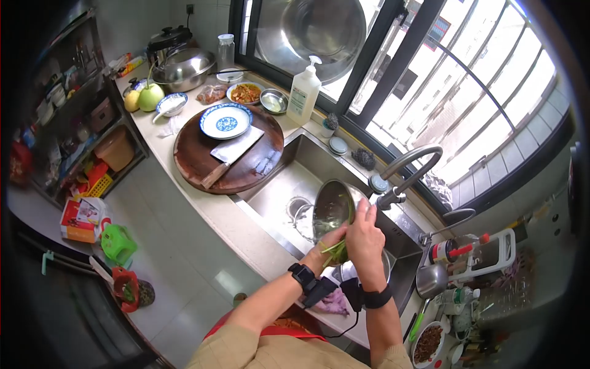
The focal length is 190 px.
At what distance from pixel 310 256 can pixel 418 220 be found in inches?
22.07

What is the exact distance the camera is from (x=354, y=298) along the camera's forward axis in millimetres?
327

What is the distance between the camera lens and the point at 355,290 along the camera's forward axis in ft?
1.086

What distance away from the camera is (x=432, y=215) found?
641mm

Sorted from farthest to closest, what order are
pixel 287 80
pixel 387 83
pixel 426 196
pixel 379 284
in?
1. pixel 287 80
2. pixel 426 196
3. pixel 387 83
4. pixel 379 284

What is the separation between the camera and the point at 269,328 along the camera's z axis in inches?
15.72

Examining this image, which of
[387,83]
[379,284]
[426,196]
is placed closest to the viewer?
[379,284]

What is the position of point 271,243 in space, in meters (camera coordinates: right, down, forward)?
(-0.064, 0.146, 0.513)

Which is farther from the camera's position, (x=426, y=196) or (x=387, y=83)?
(x=426, y=196)

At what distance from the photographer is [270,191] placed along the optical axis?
78.9cm

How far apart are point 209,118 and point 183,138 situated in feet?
0.384

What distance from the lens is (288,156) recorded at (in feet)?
2.714

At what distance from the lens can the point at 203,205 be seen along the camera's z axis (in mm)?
509

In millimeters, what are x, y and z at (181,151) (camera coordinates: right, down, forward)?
(-368, -129, 526)

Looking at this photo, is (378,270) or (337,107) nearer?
(378,270)

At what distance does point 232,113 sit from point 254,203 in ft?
1.196

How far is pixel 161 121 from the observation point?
0.601 metres

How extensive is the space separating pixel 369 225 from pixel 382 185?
0.399m

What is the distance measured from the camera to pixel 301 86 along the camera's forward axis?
582 millimetres

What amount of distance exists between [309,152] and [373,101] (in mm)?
344

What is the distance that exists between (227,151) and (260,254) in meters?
0.323

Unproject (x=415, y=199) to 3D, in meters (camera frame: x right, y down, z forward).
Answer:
(0.498, 0.034, 0.664)

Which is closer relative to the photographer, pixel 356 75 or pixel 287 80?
pixel 356 75
